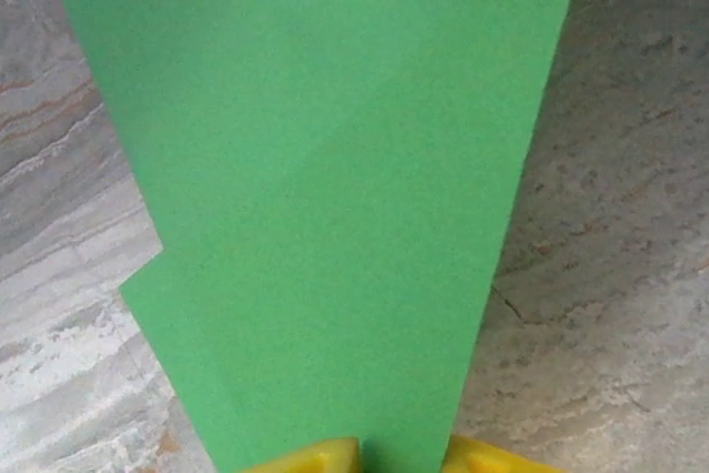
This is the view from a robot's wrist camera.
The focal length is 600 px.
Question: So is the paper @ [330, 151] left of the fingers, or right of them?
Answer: left

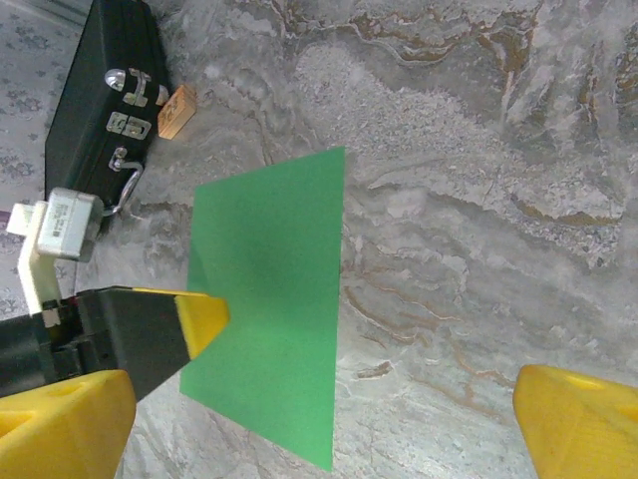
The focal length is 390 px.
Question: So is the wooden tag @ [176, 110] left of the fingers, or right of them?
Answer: left

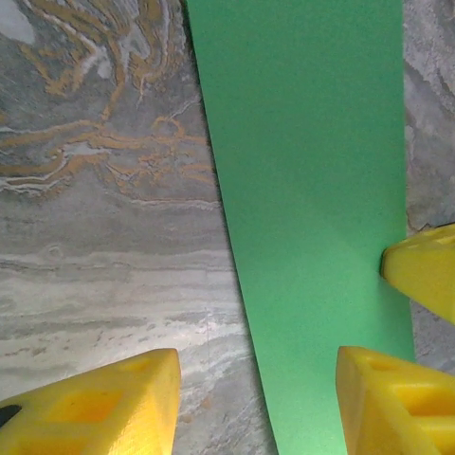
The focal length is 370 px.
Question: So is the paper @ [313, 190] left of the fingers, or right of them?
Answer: right

